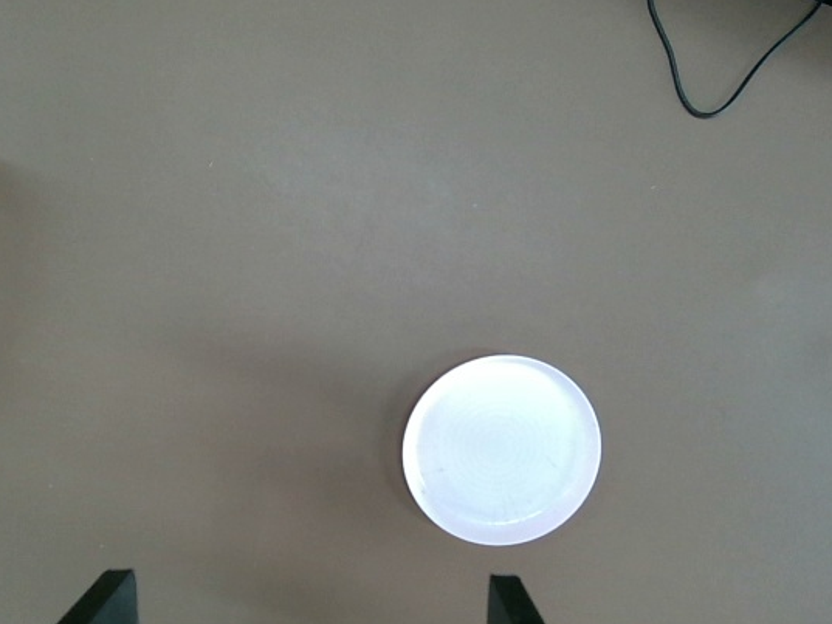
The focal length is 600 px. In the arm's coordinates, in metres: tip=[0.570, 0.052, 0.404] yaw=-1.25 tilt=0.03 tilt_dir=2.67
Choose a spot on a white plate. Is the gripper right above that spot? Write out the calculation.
White plate: at (502, 437)
Where the gripper would land: (352, 373)
Offset right in the picture ≈ 0.142 m
Offset up in the picture ≈ -0.061 m
Picture right, in the arm's axes = (cos(yaw), sin(yaw)) = (cos(-1.25), sin(-1.25)) = (0.315, -0.949)
Picture up, in the arm's axes = (-sin(yaw), cos(yaw)) = (0.949, 0.315)
Move = offset right · picture right + offset up · picture up = 0.142 · (0.315, -0.949) + (-0.061) · (0.949, 0.315) = (-0.013, -0.154) m
New position = tip + move = (0.570, 0.052) + (-0.013, -0.154) = (0.557, -0.102) m
Distance to move = √((-0.013)² + (-0.154)²) = 0.155 m
Lined up (within 0.02 m)? 0.155 ≥ 0.02, so no
